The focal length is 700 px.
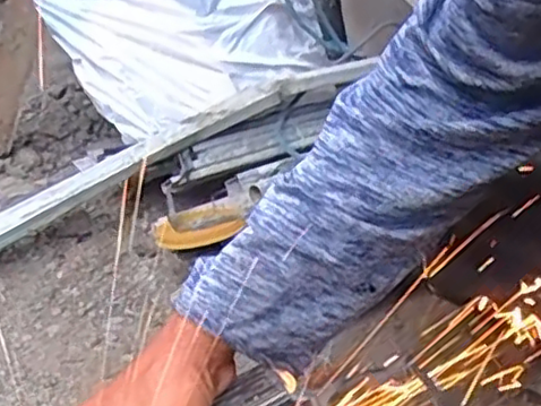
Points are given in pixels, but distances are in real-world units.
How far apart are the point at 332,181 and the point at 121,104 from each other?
607mm

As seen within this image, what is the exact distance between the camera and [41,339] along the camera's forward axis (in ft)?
2.601

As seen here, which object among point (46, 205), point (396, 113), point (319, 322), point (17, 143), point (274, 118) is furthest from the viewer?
point (17, 143)

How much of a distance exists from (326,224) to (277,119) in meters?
0.610

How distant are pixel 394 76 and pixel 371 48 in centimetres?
67.4

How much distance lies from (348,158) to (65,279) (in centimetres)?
56.0

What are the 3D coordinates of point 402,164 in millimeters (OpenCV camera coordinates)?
(81, -24, 435)

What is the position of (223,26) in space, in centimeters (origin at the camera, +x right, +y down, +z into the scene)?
(-6.8, -25.4, 100.2)

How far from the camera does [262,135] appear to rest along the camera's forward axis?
101.2 centimetres

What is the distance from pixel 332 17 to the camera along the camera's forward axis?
1.288 m

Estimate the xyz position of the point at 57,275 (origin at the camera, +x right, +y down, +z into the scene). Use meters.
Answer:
(-0.273, 0.092, 0.895)

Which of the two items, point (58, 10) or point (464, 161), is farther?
point (58, 10)

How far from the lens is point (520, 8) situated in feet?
1.178

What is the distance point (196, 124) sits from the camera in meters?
0.957

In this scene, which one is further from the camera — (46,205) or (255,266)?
(46,205)

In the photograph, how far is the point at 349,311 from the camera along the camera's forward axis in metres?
0.483

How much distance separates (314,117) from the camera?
3.481ft

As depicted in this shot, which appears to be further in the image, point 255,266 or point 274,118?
point 274,118

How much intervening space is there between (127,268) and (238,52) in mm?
350

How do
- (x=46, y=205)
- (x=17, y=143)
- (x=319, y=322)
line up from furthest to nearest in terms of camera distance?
(x=17, y=143) → (x=46, y=205) → (x=319, y=322)

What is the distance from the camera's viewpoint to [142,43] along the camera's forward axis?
3.161 feet

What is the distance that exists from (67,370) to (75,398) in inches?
1.71

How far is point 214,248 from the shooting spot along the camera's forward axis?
0.783 meters
